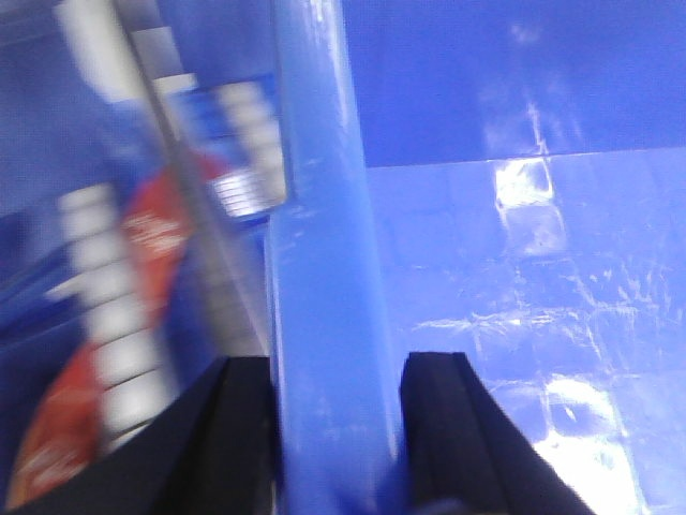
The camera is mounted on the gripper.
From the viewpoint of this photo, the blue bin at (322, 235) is 10.6 centimeters away.
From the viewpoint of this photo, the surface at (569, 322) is 28.9 centimeters away.
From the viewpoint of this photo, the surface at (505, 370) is 27.9 centimeters away.
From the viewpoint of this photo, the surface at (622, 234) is 30.7 centimeters away.
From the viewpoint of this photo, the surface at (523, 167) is 32.1 centimeters away.
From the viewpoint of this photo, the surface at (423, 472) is 8.1 centimeters away.
